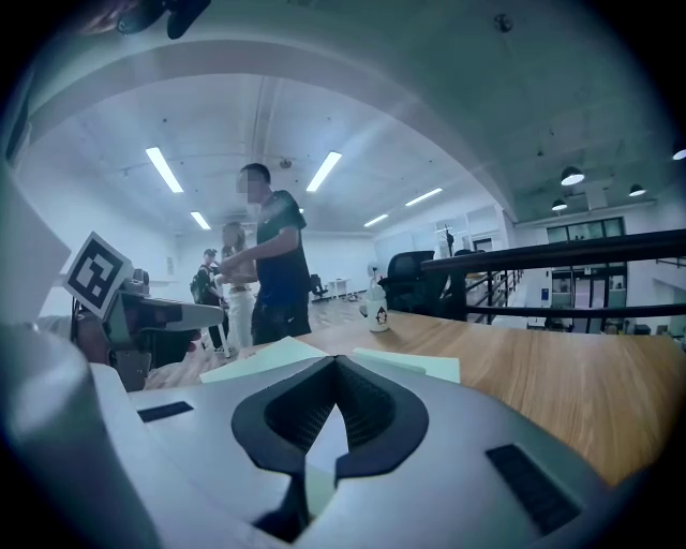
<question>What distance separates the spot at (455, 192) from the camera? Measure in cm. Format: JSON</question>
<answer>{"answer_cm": 398}</answer>
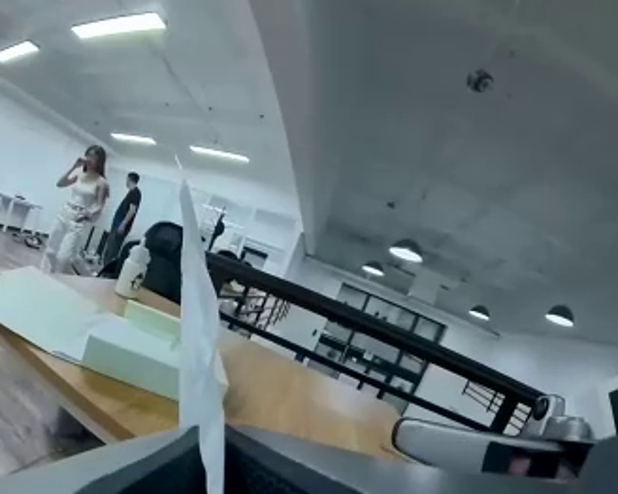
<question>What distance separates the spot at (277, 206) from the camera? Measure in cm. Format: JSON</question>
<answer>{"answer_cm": 600}</answer>
